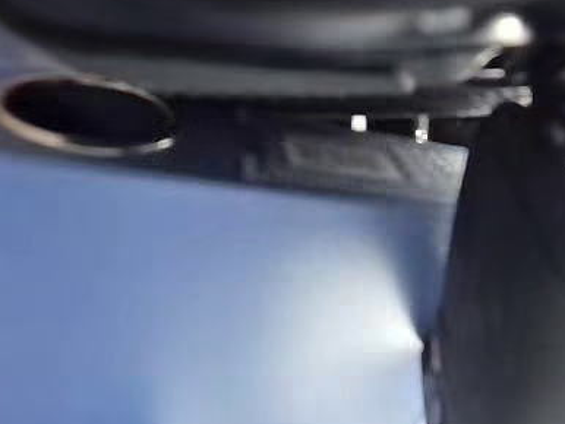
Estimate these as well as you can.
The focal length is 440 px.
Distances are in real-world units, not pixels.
**Question:** distance from the spot at pixel x=532, y=402 to the spot at pixel x=9, y=196? Tell me briefly.
**Answer:** 3 in or so.

**Question:** Tell me how far it is between the spot at pixel x=252, y=383 and the spot at pixel x=185, y=127. Tell me briefly.
**Answer:** Approximately 2 in.

**Question:** Say the depth of the spot at pixel x=28, y=125. Tell me briefly.
**Answer:** 3 in.

**Question:** Work out whether the spot at pixel x=252, y=383 or the spot at pixel x=532, y=402 is the more distant one. Tell me briefly.
**Answer:** Farther: the spot at pixel x=252, y=383

